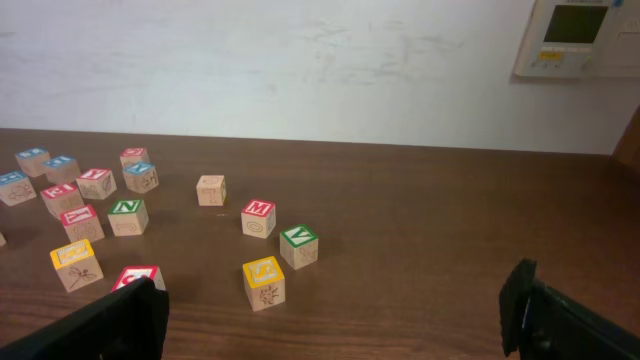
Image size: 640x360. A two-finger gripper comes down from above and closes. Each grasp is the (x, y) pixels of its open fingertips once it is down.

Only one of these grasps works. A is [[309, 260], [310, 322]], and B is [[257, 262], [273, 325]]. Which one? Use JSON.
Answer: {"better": "B", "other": "misses"}

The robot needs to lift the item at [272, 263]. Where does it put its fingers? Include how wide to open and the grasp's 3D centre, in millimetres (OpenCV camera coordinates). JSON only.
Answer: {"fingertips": [[235, 300], [290, 281]], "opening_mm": 53, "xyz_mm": [-49, 103, 299]}

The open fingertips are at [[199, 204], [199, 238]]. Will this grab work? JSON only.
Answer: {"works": false, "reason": "finger_hits_object"}

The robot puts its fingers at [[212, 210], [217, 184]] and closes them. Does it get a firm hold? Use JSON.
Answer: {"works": true}

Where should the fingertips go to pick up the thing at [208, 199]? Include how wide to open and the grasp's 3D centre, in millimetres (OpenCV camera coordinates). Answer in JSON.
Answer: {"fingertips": [[194, 212], [233, 185]], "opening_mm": 75, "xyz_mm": [-135, 25, 430]}

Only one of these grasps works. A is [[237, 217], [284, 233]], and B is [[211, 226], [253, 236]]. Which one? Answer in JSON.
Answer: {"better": "A", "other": "finger_hits_object"}

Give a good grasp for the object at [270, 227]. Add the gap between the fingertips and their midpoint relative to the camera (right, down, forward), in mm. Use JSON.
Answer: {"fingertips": [[239, 219], [280, 230]], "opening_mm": 54, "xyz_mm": [-68, 54, 383]}

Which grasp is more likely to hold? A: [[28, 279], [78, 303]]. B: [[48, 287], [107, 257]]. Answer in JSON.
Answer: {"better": "B", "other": "slips"}

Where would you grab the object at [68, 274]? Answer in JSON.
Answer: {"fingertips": [[47, 285], [110, 258]]}

